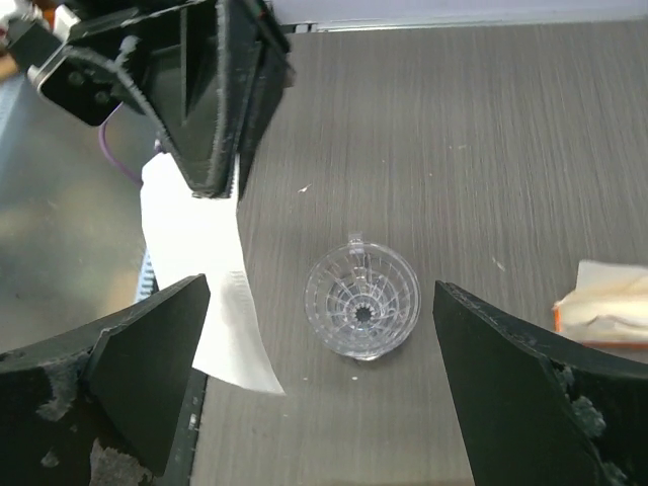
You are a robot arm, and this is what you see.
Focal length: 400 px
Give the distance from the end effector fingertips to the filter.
About 273 millimetres
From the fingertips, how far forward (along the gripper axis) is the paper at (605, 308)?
About 124 millimetres
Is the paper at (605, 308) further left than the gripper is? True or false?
False
